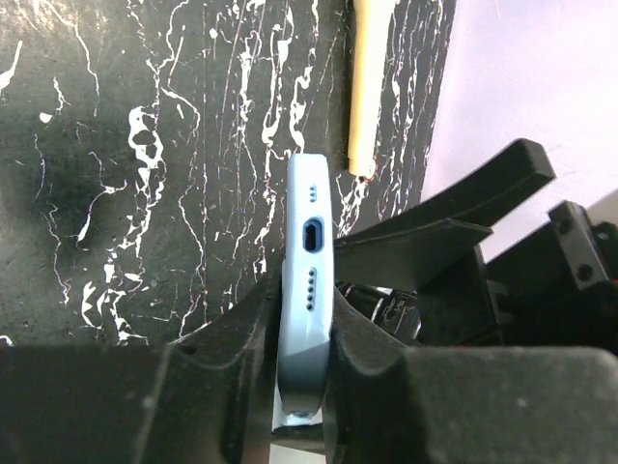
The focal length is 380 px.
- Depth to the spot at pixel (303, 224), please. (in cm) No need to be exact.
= 10
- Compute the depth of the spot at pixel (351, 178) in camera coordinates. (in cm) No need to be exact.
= 51
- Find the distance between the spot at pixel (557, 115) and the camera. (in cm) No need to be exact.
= 59
